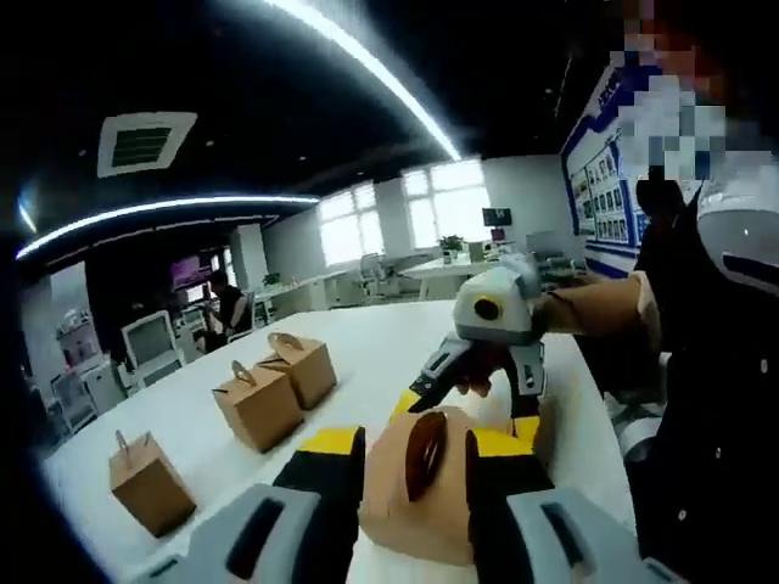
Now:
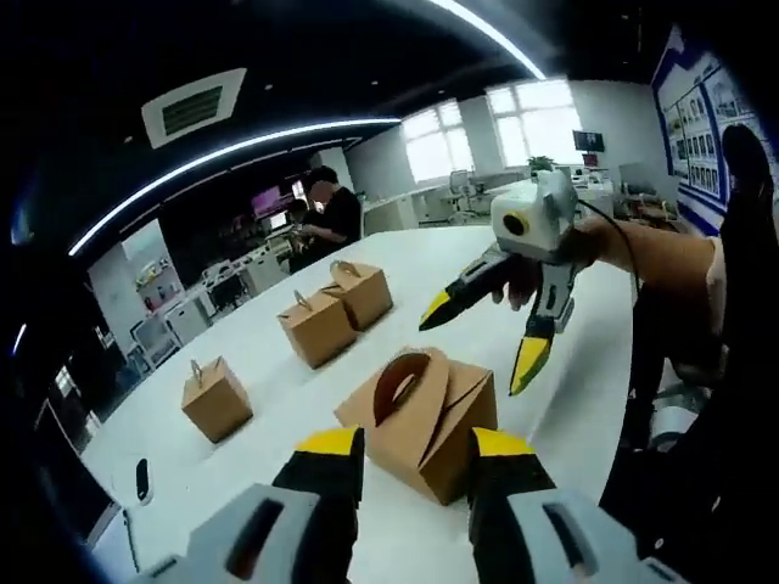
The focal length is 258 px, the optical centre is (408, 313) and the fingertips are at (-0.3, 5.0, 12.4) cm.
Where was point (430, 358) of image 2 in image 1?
[446, 418]
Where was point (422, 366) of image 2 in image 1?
[441, 430]
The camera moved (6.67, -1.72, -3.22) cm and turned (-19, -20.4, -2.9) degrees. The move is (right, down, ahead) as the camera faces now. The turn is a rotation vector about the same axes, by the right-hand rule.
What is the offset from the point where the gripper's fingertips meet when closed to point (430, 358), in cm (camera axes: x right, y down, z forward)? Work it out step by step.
Same point in image 1: (446, 418)
Lens distortion: small
Corrected for the turn = (446, 418) rotated by (19, 20.4, 2.9) degrees = (539, 337)
Parallax in x = 539 − 430 = 109 px
Pixels from centre = 539 − 408 = 131 px
Depth = (focal length × move right − pixels from centre × move ahead) ÷ parallax = (258 × 6.67 − 131 × (-3.22)) ÷ 109 = (1720.86 − (-421.82)) ÷ 109 = 2142.68 ÷ 109 = 19.7 cm
Right of the camera = (x − centre x) × depth ÷ focal length = (430 − 408) × 19.7 ÷ 258 = 1.7 cm
Down from the camera = (y − centre y) × depth ÷ focal length = (358 − 313) × 19.7 ÷ 258 = 3.4 cm
From the fingertips = (right, down, depth) − fingertips = (1.7, 3.4, 19.7) − (-0.3, 5.0, 12.4) = (2.0, -1.6, 7.3) cm
If I closed now, would that point be between the fingertips? no
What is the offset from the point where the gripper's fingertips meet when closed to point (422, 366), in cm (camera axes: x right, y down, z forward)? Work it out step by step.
Same point in image 1: (441, 430)
Lens distortion: small
Corrected for the turn = (441, 430) rotated by (19, 20.4, 2.9) degrees = (532, 348)
Parallax in x = 532 − 422 = 110 px
Pixels from centre = 532 − 408 = 124 px
Depth = (focal length × move right − pixels from centre × move ahead) ÷ parallax = (258 × 6.67 − 124 × (-3.22)) ÷ 110 = (1720.86 − (-399.28)) ÷ 110 = 2120.14 ÷ 110 = 19.3 cm
Right of the camera = (x − centre x) × depth ÷ focal length = (422 − 408) × 19.3 ÷ 258 = 1.0 cm
Down from the camera = (y − centre y) × depth ÷ focal length = (366 − 313) × 19.3 ÷ 258 = 4.0 cm
From the fingertips = (right, down, depth) − fingertips = (1.0, 4.0, 19.3) − (-0.3, 5.0, 12.4) = (1.3, -1.0, 6.9) cm
If I closed now, would that point be between the fingertips? no
